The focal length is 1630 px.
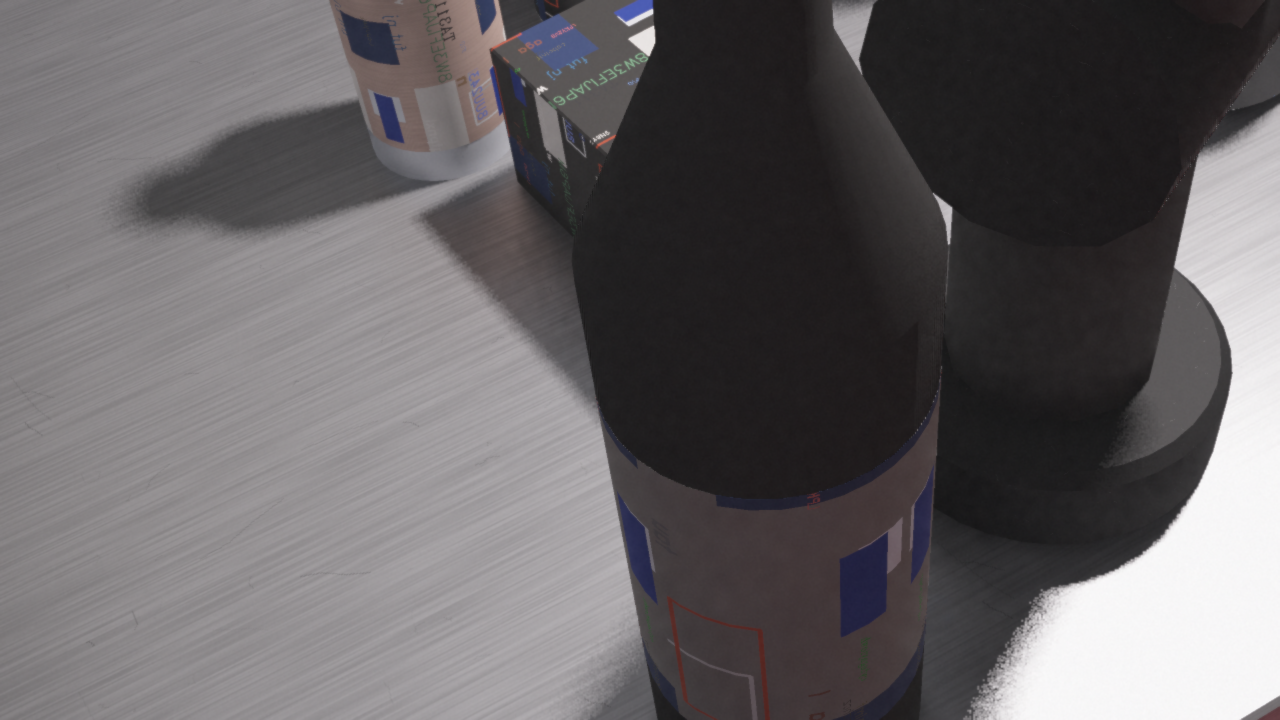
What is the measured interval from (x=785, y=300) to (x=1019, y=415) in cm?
20.7

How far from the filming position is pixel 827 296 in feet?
0.980

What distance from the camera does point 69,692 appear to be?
495 mm

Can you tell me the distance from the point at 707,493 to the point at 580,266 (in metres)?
0.054

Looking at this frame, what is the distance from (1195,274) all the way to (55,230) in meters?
0.425

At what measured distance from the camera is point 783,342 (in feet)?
0.987

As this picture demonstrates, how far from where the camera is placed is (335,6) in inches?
22.92

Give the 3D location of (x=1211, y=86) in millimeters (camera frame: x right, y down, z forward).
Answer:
(129, -62, 368)

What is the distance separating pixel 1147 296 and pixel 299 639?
10.63 inches

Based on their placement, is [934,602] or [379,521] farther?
[379,521]

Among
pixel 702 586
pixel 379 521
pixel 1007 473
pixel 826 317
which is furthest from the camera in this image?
pixel 379 521

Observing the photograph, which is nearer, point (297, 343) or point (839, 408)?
point (839, 408)

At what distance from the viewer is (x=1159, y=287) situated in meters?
0.451

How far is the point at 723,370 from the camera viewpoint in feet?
0.999

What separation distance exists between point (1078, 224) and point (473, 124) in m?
0.282

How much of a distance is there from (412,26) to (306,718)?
0.243m

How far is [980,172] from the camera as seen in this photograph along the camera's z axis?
0.404 metres

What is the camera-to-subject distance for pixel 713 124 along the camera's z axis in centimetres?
28.4

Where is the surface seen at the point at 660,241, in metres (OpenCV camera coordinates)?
(0.004, -0.022, 0.299)

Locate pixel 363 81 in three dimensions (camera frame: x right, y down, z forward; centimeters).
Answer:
(-10.2, -10.3, 60.3)

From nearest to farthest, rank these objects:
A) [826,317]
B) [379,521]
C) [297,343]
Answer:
1. [826,317]
2. [379,521]
3. [297,343]

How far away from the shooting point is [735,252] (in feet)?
0.963

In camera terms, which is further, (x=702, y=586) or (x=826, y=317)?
(x=702, y=586)
